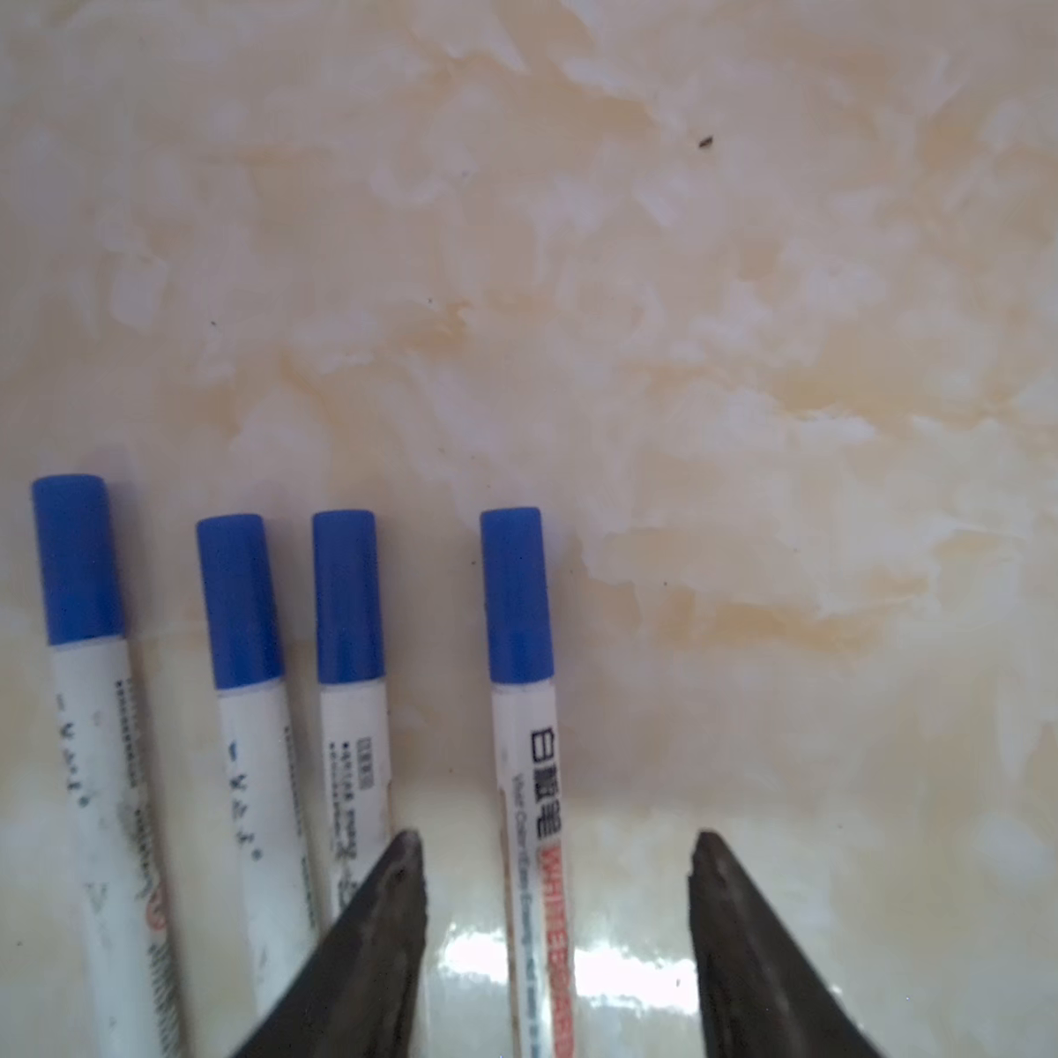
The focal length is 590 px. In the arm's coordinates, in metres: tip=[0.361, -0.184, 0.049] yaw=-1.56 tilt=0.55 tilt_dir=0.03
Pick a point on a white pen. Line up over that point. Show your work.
White pen: pixel (130, 967)
Going straight down, the gripper lands at: (549, 807)
Gap right in the image ≈ -0.086 m
Gap up in the image ≈ -0.031 m
Image right, in the arm's axes = (cos(yaw), sin(yaw)) = (cos(-1.56), sin(-1.56)) = (0.011, -1.000)
Image up, in the arm's axes = (-sin(yaw), cos(yaw)) = (1.000, 0.011)
Move = gap right × image right + gap up × image up = -0.086 × (0.011, -1.000) + (-0.031) × (1.000, 0.011) = (-0.032, 0.086) m
Goal = tip + move = (0.361, -0.184) + (-0.032, 0.086) = (0.329, -0.098) m
Length of the move = √((-0.032)² + 0.086²) = 0.092 m
Lined up already (within 0.02 m)? 0.092 ≥ 0.02, so no
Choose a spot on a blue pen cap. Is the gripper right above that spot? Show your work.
Blue pen cap: pixel (342, 531)
Going straight down, the gripper lands at: (549, 807)
Gap right in the image ≈ -0.043 m
Gap up in the image ≈ 0.052 m
Image right, in the arm's axes = (cos(yaw), sin(yaw)) = (cos(-1.56), sin(-1.56)) = (0.011, -1.000)
Image up, in the arm's axes = (-sin(yaw), cos(yaw)) = (1.000, 0.011)
Move = gap right × image right + gap up × image up = -0.043 × (0.011, -1.000) + 0.052 × (1.000, 0.011) = (0.052, 0.044) m
Goal = tip + move = (0.361, -0.184) + (0.052, 0.044) = (0.413, -0.140) m
Length of the move = √(0.052² + 0.044²) = 0.068 m
Lined up (within 0.02 m)? 0.068 ≥ 0.02, so no
